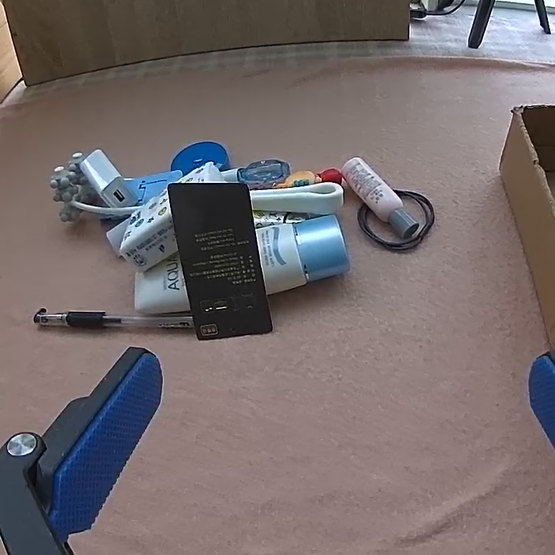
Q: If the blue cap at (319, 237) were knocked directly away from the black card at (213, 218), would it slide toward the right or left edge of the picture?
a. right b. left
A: a
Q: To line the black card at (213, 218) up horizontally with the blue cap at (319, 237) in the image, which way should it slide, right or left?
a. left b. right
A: b
